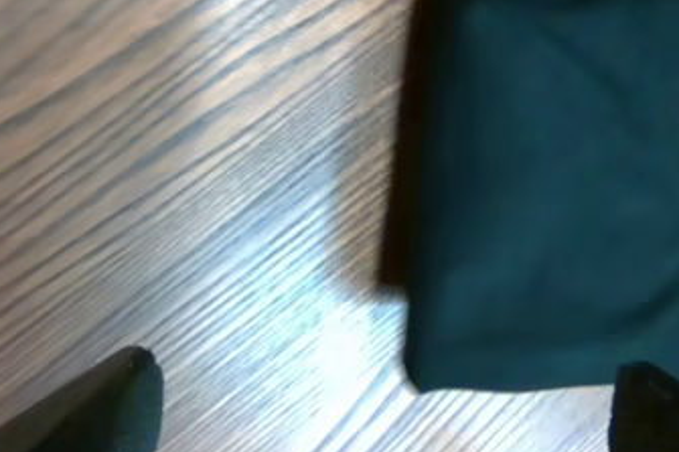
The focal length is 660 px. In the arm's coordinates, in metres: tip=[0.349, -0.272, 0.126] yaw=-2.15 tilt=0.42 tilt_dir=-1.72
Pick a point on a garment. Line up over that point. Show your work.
Garment: pixel (635, 114)
Spot straight below the gripper: (232, 143)
Offset right in the image ~ 0.162 m
Offset up in the image ~ -0.001 m
Image right, in the arm's axes = (cos(yaw), sin(yaw)) = (cos(-2.15), sin(-2.15)) = (-0.547, -0.837)
Image up, in the arm's axes = (-sin(yaw), cos(yaw)) = (0.837, -0.547)
Move = offset right * image right + offset up * image up = 0.162 * (-0.547, -0.837) + (-0.001) * (0.837, -0.547) = (-0.089, -0.135) m
New position = tip + move = (0.349, -0.272) + (-0.089, -0.135) = (0.260, -0.407) m
Distance to move = sqrt((-0.089)**2 + (-0.135)**2) = 0.162 m
Lined up before the move (within 0.02 m)? 0.162 >= 0.02, so no
